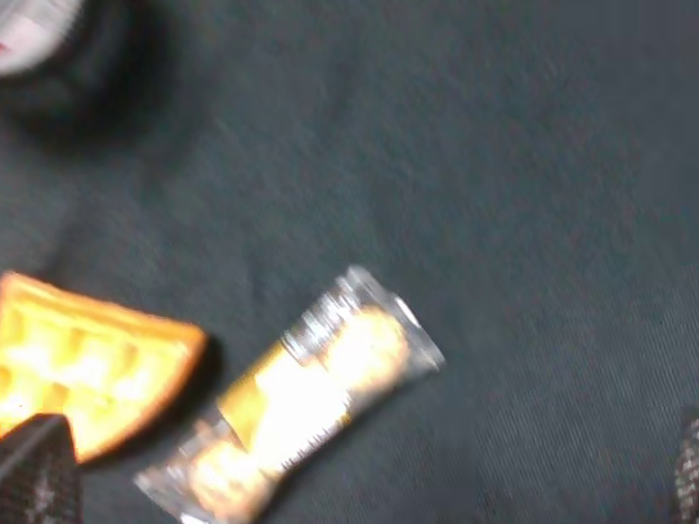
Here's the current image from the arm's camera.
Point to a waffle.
68,362
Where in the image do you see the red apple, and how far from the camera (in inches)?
Not in view
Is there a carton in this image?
Nope
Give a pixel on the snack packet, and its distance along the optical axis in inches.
288,406, 13.1 in
